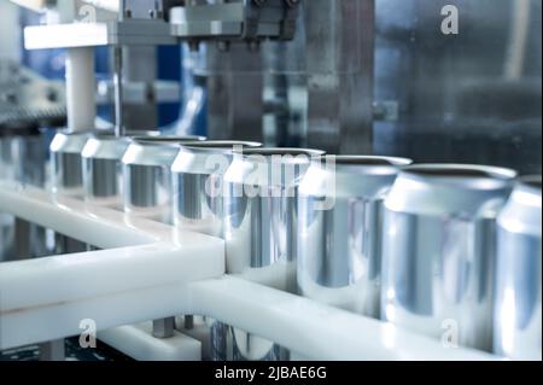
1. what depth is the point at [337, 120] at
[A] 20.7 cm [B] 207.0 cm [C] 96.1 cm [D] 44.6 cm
C
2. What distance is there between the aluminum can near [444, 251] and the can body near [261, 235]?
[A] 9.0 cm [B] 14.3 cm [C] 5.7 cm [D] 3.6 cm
B
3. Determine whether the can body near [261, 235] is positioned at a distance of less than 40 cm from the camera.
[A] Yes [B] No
B
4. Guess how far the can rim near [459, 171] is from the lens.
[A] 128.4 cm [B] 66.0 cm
B
